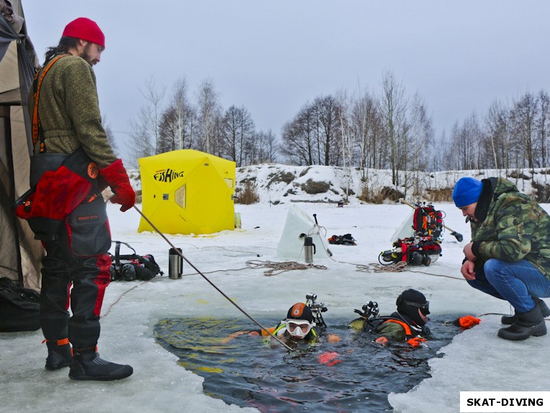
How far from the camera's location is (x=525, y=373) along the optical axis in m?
2.61

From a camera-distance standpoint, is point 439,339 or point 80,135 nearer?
point 80,135

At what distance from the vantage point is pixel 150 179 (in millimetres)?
11978

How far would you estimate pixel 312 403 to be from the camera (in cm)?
230

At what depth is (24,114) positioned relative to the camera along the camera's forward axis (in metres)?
3.83

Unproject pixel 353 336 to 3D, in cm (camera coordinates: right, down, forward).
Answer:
(62, 102, 353)

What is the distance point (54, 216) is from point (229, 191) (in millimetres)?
10224

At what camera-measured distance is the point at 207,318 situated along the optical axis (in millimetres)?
3999

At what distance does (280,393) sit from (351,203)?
76.6ft

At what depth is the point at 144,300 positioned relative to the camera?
465cm

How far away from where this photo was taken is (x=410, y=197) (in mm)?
26009

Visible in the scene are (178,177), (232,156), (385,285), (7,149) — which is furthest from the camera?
(232,156)

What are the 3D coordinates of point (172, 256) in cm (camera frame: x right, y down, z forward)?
(-135, 65, 588)

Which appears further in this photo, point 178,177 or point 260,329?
point 178,177

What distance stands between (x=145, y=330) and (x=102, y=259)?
4.13ft

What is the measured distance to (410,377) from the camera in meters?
2.67

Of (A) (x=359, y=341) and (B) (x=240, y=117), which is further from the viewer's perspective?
(B) (x=240, y=117)

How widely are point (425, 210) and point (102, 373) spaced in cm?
635

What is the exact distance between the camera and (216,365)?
2.85 m

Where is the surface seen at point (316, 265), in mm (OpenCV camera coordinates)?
(635, 906, 6876)

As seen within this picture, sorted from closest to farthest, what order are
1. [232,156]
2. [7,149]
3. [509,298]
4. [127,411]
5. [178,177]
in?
1. [127,411]
2. [509,298]
3. [7,149]
4. [178,177]
5. [232,156]

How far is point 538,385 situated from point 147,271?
14.8 feet

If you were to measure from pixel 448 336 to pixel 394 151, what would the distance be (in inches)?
982
